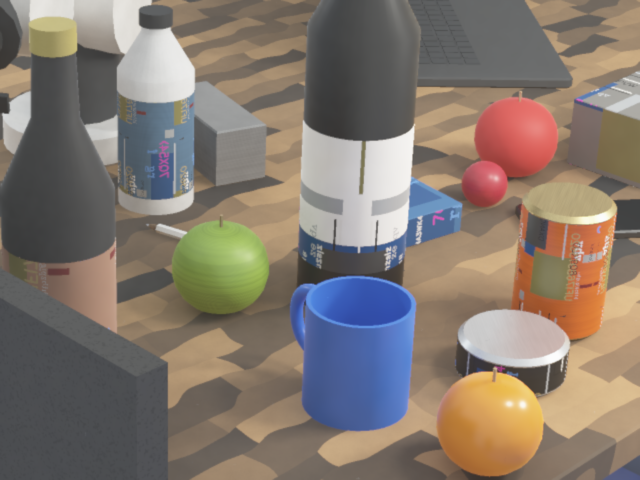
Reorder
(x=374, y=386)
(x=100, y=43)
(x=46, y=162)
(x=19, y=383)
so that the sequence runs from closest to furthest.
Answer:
1. (x=19, y=383)
2. (x=46, y=162)
3. (x=374, y=386)
4. (x=100, y=43)

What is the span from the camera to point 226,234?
1.328 meters

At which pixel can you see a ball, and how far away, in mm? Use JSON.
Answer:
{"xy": [484, 184], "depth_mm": 1539}

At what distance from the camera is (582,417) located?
123.8 centimetres

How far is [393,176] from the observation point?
1.316 metres

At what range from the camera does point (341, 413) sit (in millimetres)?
1203

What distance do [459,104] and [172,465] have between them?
2.471 ft

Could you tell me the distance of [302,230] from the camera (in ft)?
4.452

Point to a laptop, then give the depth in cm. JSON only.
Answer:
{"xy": [485, 46], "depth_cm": 193.8}

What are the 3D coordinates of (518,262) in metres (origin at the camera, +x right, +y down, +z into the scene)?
(0.158, 0.018, 1.337)

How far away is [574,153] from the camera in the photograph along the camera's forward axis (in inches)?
65.29

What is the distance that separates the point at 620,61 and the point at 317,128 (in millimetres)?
743

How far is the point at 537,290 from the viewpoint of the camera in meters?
1.323

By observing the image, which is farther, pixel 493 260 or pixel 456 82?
pixel 456 82

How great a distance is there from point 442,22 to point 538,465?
0.929 metres

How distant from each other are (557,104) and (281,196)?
39.6 cm

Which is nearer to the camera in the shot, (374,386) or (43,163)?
(43,163)

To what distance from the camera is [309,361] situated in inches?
47.54

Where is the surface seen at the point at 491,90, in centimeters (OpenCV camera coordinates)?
(18.8, -16.4, 184.4)
